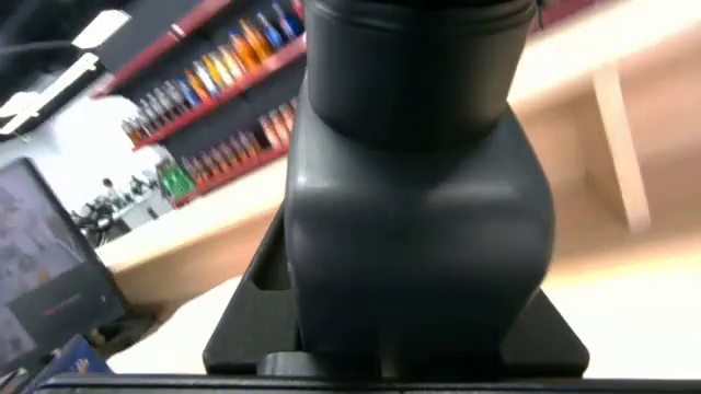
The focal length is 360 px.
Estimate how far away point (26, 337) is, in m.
0.55
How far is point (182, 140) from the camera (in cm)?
208.4
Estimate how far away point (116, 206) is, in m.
3.62
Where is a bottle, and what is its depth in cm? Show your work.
Pixel: (244, 50)
Edges: (235, 34), (254, 68)
Size in the image = √((254 - 235)² + (68 - 34)²) = 39 px
True size ≈ 17.3 cm
Depth = focal length · true size / size in the image = 360 · 17.3 / 39 = 159.7 cm
